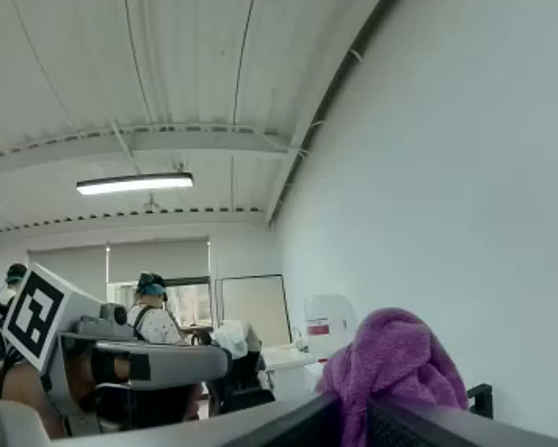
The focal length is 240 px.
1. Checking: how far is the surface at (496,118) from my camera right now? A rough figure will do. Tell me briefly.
Maybe 517 mm.
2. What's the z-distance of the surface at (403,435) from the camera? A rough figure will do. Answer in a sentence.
It's 51 mm away.
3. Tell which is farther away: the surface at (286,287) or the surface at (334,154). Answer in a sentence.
The surface at (286,287) is the more distant one.
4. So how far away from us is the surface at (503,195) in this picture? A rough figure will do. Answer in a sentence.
Its depth is about 485 mm.
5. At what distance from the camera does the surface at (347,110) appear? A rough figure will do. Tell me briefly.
Depth: 1596 mm.
